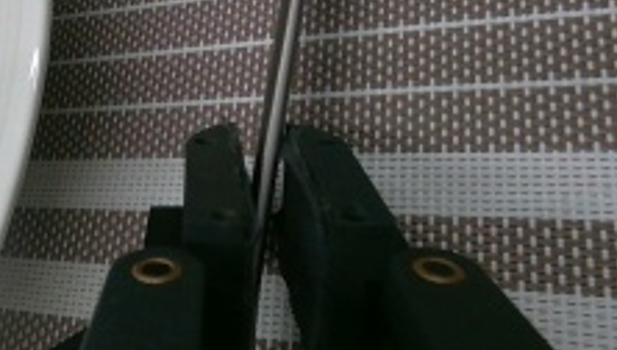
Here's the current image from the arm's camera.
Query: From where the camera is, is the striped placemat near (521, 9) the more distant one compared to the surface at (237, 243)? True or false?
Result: true
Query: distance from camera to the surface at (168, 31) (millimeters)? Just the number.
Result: 133
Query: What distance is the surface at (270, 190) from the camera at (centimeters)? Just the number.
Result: 9.1
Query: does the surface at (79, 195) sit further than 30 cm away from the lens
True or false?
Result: false
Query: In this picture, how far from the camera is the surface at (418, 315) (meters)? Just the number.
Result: 0.064
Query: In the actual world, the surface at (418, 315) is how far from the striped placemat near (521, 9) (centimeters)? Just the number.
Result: 7.2
